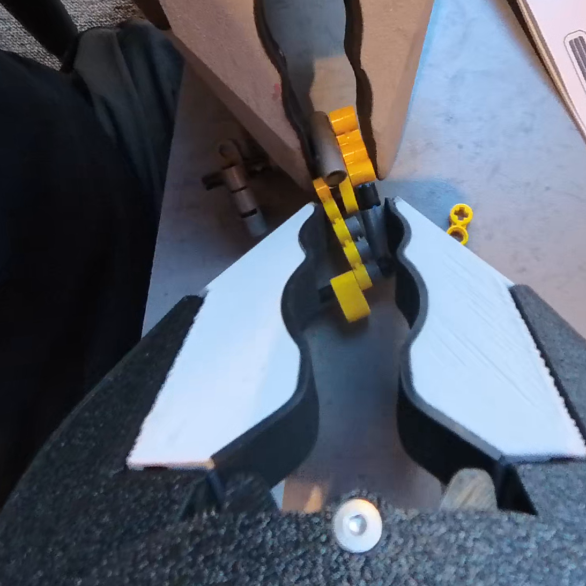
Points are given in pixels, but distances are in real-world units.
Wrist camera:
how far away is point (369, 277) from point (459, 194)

1.8 inches

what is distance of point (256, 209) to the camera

5.8 inches

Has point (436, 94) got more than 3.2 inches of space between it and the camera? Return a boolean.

true

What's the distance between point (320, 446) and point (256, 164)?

3.9 inches

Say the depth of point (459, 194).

5.6 inches

